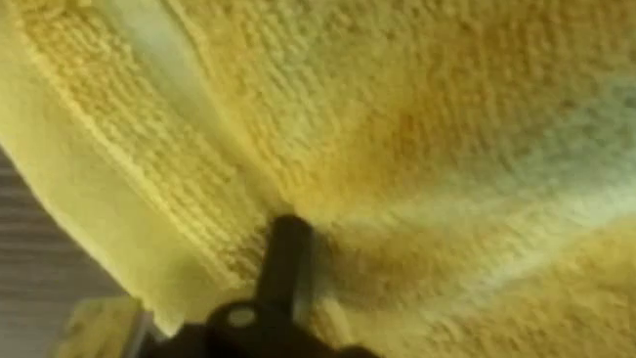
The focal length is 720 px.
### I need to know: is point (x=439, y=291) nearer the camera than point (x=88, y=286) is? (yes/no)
yes

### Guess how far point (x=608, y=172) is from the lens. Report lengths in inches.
5.0

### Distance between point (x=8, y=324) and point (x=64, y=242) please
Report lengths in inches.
1.6

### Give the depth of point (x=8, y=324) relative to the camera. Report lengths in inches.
8.5

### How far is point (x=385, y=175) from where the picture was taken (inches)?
5.4

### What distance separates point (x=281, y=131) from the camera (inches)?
5.5

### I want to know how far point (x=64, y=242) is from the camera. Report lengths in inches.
7.6

